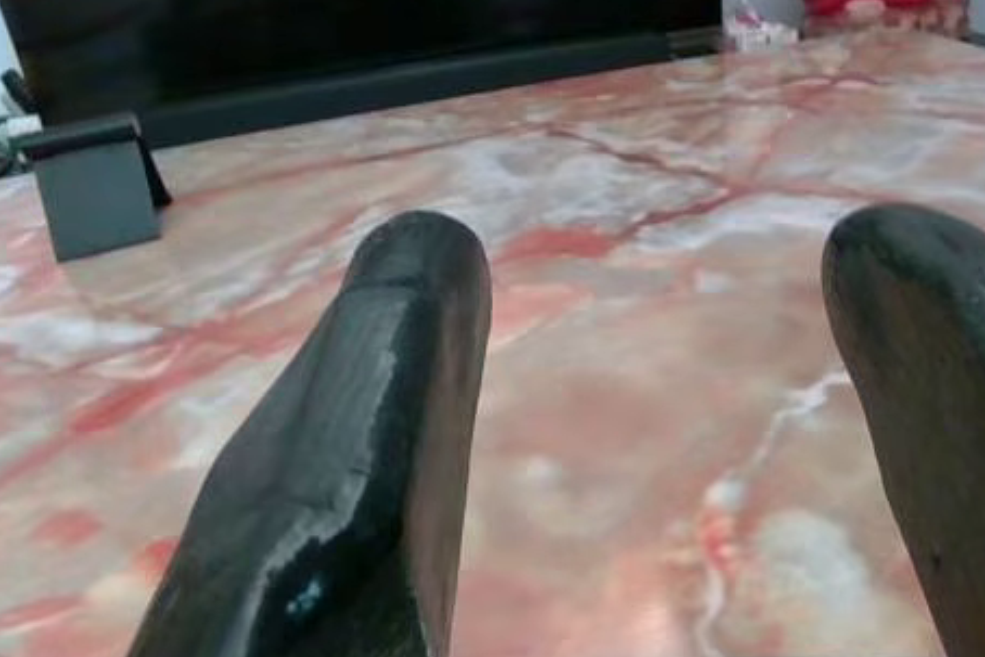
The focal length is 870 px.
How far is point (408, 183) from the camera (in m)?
0.600
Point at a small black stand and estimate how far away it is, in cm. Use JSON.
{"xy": [96, 170], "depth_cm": 56.4}
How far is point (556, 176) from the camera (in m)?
0.569
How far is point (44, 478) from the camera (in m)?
0.340
